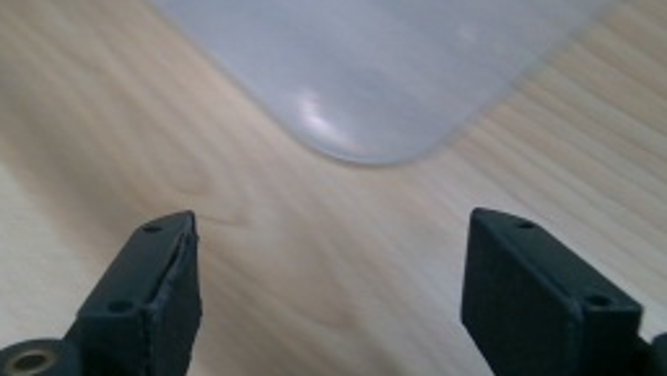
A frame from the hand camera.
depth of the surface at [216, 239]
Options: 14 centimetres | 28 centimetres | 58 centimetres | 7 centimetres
14 centimetres

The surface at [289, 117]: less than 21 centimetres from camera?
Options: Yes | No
Yes

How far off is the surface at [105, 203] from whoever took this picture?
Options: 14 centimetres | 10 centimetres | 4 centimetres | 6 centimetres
14 centimetres

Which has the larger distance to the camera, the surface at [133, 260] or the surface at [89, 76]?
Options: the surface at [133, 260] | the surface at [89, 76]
the surface at [89, 76]

